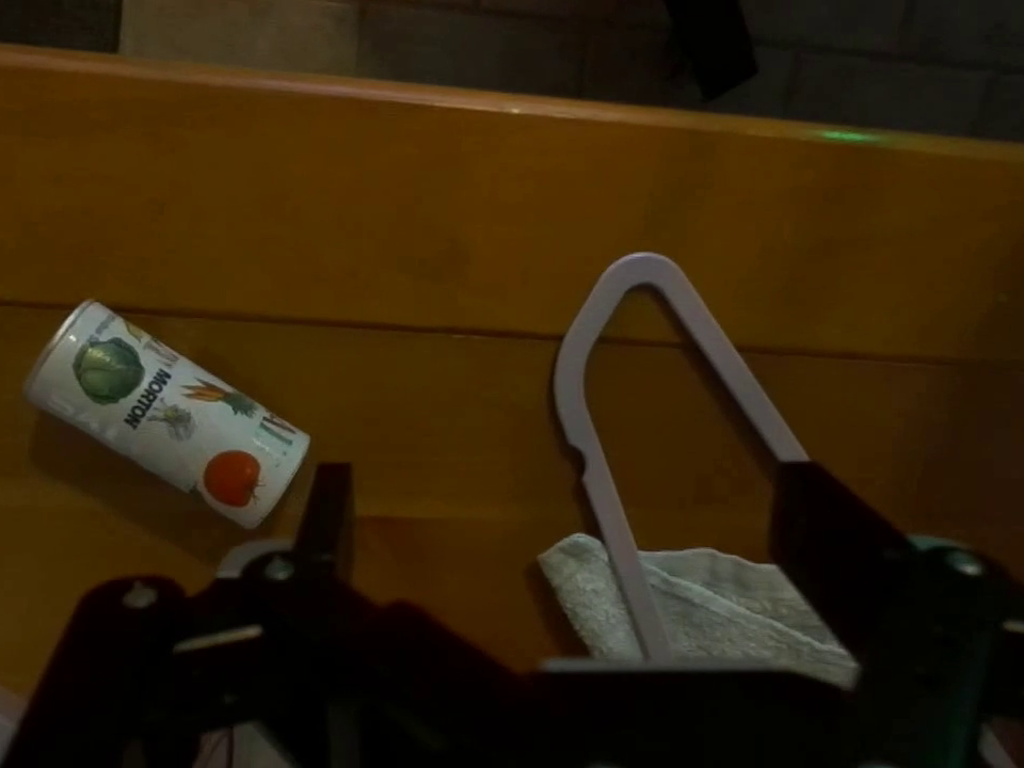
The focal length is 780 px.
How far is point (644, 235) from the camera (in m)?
0.295
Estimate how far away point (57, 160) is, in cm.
27.3
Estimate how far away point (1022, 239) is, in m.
0.307
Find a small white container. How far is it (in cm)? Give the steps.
Position in the image: (112, 382)
Edge pixels: (49, 343), (283, 490)
Apparent span = √((283 - 49)² + (490 - 343)²) = 276 px
Actual span ≈ 8.8 cm
Distance from the camera = focal length · actual span / apparent span = 780 · 8.8 / 276 = 24.9 cm
